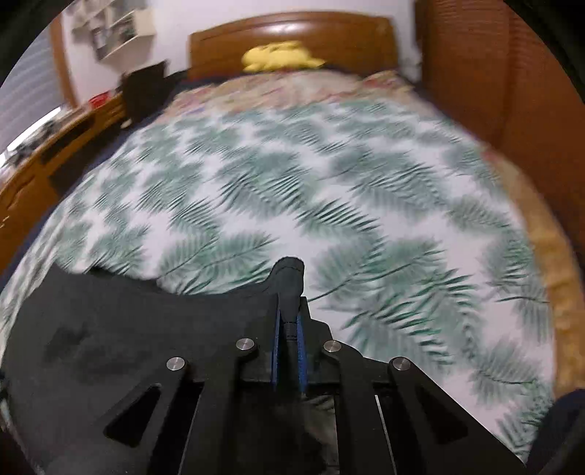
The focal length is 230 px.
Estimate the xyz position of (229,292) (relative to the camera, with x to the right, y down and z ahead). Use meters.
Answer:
(-0.059, 0.052, 0.224)

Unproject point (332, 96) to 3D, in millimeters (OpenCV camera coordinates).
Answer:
(180, -567, 728)

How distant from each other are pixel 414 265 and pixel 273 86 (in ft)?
3.69

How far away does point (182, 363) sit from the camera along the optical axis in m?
0.06

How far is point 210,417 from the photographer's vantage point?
43 millimetres

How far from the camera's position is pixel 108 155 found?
681mm

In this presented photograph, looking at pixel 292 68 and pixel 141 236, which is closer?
pixel 141 236

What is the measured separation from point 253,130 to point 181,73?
1.36 m

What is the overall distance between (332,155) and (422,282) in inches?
10.83

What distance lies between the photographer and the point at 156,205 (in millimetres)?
359

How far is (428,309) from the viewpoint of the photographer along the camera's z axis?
186mm

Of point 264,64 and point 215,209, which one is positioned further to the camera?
point 264,64

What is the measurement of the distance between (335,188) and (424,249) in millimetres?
155

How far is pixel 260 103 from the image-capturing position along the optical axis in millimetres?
782

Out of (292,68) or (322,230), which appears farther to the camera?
(292,68)

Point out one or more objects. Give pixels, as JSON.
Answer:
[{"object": "black garment", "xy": [146, 329]}]

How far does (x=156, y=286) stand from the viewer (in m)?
0.24

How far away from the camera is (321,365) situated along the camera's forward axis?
7.0 centimetres
